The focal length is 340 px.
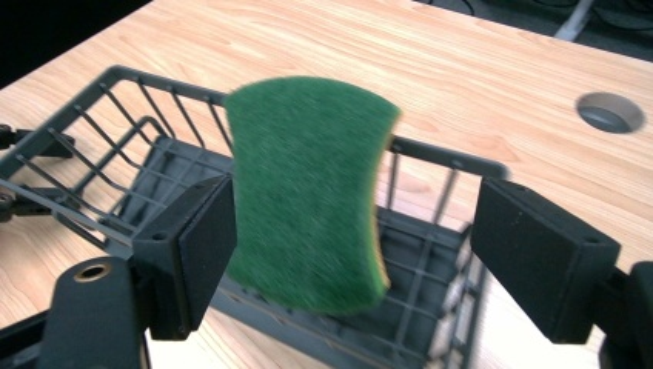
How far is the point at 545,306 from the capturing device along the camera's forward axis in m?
0.07

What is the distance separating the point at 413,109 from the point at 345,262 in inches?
8.00

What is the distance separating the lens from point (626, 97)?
28.9 centimetres

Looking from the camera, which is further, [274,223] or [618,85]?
[618,85]

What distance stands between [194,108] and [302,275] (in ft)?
0.80

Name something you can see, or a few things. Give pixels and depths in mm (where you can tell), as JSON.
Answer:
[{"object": "rack", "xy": [116, 85]}, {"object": "sponge", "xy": [308, 191], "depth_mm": 139}]

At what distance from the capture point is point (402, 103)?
1.002 feet

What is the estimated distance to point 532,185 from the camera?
0.25 meters

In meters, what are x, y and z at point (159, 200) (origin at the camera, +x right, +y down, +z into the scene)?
(-0.111, 0.011, 0.222)

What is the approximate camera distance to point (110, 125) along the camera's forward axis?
1.064 feet

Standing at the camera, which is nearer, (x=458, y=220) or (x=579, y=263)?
(x=579, y=263)

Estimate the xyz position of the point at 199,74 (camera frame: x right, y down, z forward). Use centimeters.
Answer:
(-13.4, -11.6, 35.3)

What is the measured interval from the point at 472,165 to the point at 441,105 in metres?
0.18

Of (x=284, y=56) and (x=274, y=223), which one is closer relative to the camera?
(x=274, y=223)

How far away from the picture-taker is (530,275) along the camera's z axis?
7.7 centimetres

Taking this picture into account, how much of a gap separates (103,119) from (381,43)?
0.29 m

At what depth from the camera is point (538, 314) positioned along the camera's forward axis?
75mm

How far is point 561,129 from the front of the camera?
0.900ft
